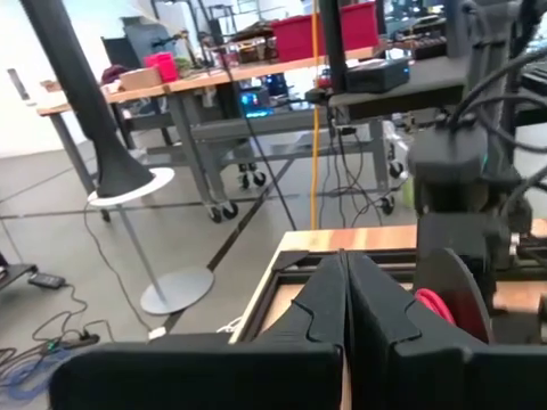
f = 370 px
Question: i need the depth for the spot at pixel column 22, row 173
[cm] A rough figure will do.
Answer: approx. 468 cm

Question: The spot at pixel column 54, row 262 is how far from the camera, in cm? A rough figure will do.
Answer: approx. 270 cm

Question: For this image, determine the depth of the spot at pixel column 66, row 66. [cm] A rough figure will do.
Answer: approx. 156 cm

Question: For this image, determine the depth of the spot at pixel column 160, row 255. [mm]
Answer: approx. 2482 mm

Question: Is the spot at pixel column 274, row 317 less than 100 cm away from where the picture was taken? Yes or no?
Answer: yes

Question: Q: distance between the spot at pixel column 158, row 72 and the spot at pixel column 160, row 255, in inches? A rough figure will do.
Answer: approx. 46 in

